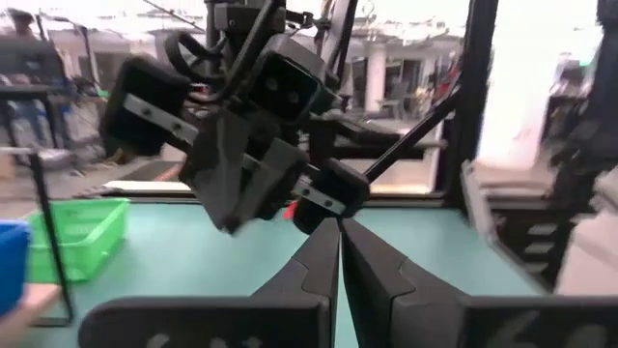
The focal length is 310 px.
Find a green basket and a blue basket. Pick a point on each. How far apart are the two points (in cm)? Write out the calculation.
Green basket: pixel (89, 218), depth ~ 47.8 cm
Blue basket: pixel (14, 228), depth ~ 26.9 cm
Difference in the image plane ~ 8.8 cm
Depth difference = 47.8 - 26.9 = 20.9 cm
Straight-line distance = sqrt(difference in the image plane**2 + depth difference**2) = sqrt(8.8**2 + 20.9**2) = 22.7 cm
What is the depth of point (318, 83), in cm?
21.2
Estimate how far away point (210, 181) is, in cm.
18.5
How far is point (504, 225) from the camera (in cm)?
60.1
